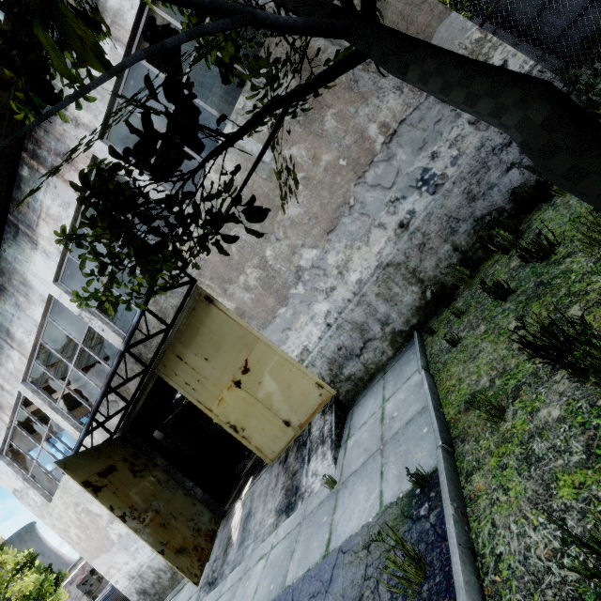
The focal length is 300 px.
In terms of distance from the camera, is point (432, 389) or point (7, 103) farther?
point (7, 103)

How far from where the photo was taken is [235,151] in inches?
234

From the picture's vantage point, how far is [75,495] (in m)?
10.3

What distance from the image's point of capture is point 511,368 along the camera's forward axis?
9.28 feet

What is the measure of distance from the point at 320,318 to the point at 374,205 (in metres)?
2.46

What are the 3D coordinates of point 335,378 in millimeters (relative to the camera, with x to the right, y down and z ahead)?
(768, 1710, 6555)

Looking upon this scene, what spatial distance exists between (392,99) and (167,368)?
7628 mm

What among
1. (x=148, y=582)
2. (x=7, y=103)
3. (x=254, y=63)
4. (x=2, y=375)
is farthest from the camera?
(x=148, y=582)

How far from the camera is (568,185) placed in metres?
2.09

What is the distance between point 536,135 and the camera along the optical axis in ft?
6.57

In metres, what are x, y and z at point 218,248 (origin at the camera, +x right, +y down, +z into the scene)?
(-1.00, -0.64, 3.66)

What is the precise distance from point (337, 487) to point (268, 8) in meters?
7.89

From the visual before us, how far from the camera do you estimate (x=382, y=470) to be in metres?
3.65

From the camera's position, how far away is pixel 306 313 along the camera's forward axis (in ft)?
20.9

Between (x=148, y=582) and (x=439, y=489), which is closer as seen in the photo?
(x=439, y=489)

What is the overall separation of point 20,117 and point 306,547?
21.0ft

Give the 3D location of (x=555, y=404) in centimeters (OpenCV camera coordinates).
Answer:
(184, 75, 217)

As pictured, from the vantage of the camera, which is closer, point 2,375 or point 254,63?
point 254,63

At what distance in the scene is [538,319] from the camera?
2566mm

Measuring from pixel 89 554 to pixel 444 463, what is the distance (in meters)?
14.6

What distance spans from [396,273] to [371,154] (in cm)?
218

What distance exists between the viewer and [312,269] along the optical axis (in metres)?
6.09

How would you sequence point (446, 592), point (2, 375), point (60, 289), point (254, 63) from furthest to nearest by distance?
point (2, 375) → point (60, 289) → point (254, 63) → point (446, 592)
